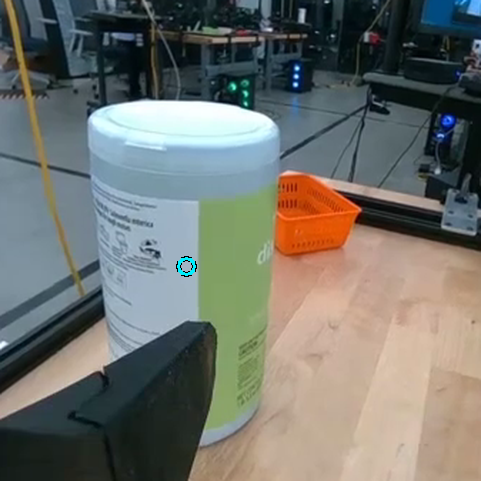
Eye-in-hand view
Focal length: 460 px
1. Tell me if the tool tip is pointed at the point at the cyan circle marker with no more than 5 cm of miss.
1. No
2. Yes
1
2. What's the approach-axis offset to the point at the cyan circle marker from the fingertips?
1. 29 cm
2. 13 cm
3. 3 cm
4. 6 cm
2
